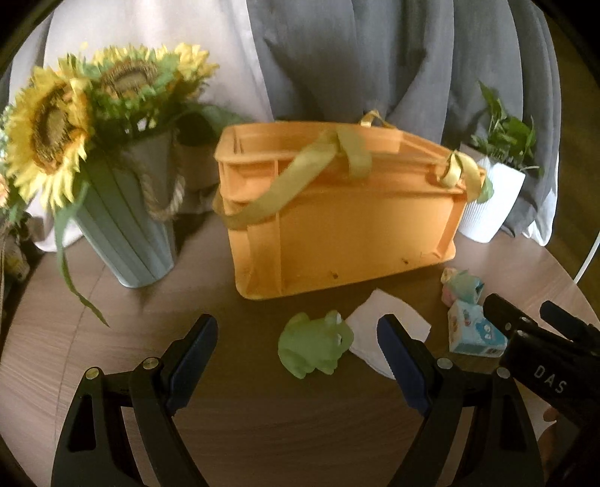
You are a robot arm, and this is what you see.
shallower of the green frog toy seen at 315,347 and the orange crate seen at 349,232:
green frog toy
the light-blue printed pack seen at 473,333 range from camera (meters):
0.156
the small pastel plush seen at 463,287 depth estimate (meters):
0.193
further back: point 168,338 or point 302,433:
point 168,338
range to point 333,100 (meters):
0.289
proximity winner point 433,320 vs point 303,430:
point 303,430
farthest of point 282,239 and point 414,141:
point 414,141
